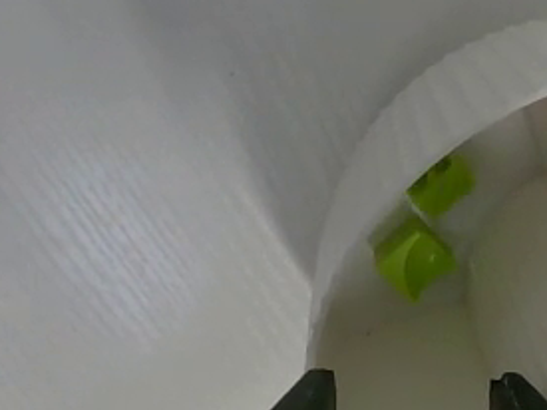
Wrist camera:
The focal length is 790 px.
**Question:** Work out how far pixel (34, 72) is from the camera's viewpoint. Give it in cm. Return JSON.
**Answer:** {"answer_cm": 23.5}

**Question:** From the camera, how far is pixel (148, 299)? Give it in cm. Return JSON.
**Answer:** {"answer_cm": 25.8}

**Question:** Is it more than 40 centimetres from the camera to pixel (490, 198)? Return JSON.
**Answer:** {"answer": false}

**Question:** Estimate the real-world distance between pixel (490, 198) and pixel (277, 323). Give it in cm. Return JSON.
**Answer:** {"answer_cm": 8.3}

